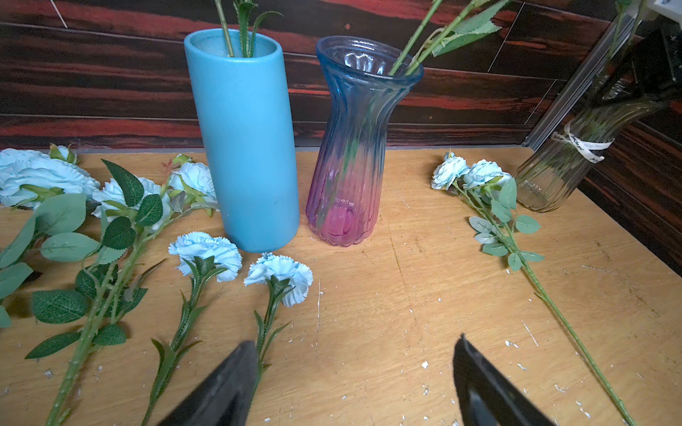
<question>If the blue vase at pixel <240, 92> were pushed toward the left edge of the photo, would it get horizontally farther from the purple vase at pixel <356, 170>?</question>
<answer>yes</answer>
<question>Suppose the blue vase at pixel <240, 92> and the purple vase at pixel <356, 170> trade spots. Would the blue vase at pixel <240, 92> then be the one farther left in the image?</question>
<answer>no</answer>
